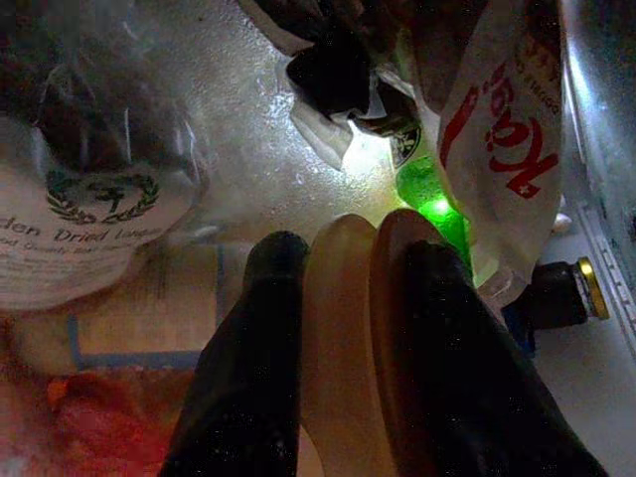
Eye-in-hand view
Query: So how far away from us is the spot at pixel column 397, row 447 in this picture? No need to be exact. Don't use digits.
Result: Six centimetres.
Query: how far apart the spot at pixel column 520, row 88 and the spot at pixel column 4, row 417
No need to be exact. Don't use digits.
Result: Thirty-six centimetres.
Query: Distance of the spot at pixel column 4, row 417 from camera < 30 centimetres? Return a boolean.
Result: True
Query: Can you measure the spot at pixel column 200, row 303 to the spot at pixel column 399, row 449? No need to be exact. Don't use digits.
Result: Twenty centimetres.
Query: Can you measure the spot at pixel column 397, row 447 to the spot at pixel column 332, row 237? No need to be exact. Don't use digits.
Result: Four centimetres.
